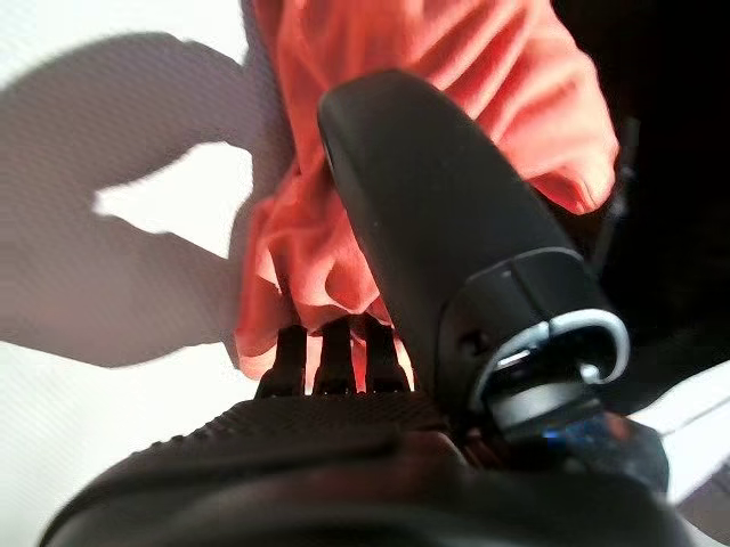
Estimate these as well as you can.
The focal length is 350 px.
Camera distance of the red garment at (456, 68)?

Estimated at 4.0 inches.

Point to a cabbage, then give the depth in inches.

I don't see a cabbage.

